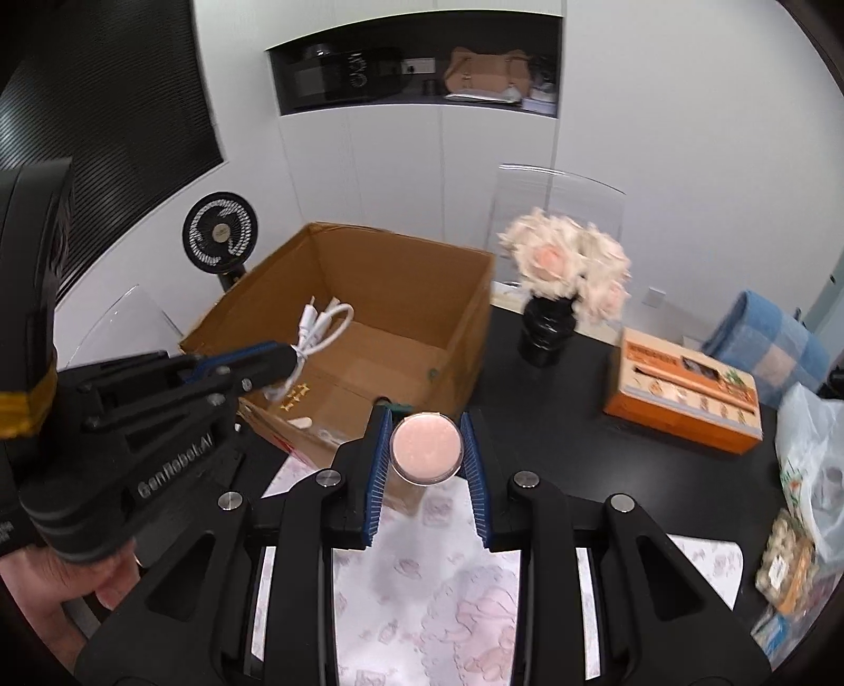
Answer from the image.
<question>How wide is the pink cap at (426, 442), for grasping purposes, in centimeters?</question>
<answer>2.2 cm.</answer>
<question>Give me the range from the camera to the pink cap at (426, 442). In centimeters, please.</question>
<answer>9.1 cm.</answer>
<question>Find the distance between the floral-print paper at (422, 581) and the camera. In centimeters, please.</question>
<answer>32.1 cm.</answer>
